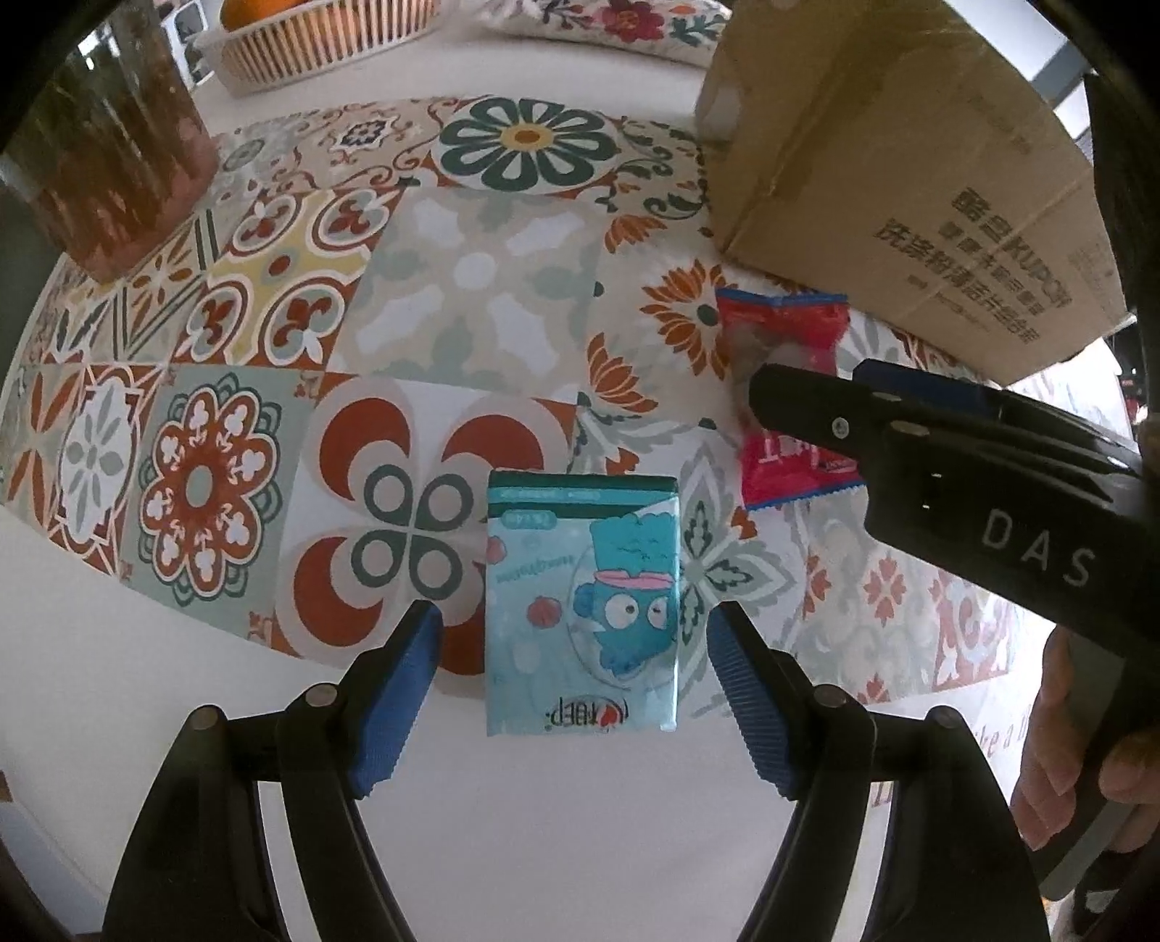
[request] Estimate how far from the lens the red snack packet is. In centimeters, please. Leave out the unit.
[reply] 13.8
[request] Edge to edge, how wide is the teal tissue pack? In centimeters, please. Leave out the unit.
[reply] 5.0
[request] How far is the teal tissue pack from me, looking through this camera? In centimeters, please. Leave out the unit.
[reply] 11.3
